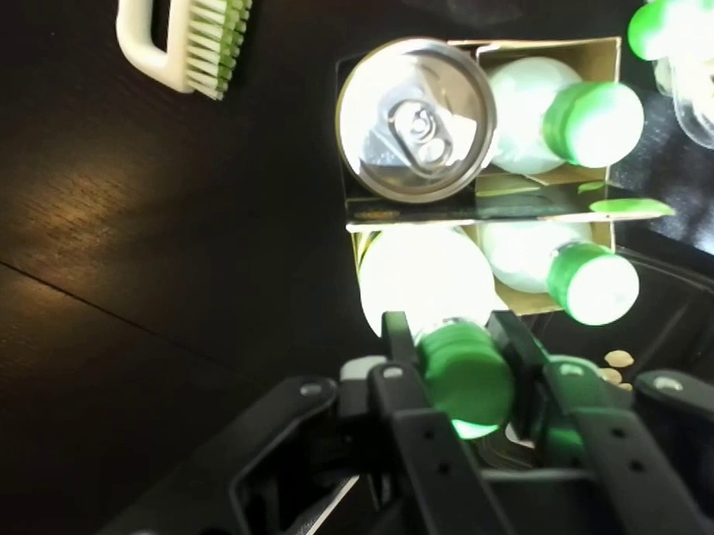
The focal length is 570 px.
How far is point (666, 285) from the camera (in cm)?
36.6
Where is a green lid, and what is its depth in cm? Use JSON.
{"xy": [596, 118], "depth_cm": 17.2}
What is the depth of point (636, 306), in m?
0.370
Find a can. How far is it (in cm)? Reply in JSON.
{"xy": [417, 114], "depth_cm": 19.1}
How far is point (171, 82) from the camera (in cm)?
30.8
